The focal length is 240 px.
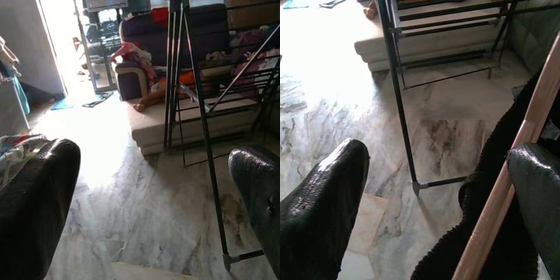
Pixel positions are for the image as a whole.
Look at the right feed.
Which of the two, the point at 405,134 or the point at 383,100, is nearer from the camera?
the point at 405,134

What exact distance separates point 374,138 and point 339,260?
0.996 meters

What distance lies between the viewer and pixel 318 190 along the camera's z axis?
65 millimetres

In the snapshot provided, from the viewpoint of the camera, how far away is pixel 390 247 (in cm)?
76.2

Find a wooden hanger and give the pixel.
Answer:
(529, 128)

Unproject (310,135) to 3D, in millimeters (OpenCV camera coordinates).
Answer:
(-512, -21, 1097)

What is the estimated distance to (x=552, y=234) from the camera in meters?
0.070

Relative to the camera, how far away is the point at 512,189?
108mm

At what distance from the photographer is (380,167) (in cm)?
95.4

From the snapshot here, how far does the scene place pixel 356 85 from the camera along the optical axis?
1.305 metres

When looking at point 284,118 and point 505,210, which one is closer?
point 505,210

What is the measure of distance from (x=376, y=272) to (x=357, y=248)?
0.319 ft

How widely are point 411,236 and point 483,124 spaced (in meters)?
0.560

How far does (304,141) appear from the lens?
3.529 feet

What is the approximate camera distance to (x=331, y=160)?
7.8 centimetres

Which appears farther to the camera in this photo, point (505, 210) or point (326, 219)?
point (505, 210)

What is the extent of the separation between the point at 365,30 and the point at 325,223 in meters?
1.402

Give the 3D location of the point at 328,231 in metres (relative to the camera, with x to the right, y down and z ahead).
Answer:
(-0.025, 0.025, 0.064)
